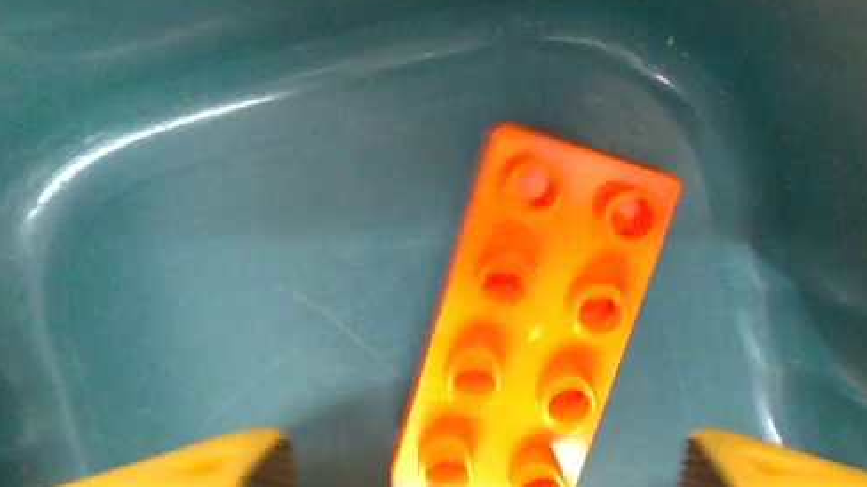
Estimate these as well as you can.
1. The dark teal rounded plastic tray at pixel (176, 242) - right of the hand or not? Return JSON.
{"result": false}
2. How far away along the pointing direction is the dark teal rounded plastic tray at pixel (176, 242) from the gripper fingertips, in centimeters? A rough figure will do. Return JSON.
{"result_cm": 4}
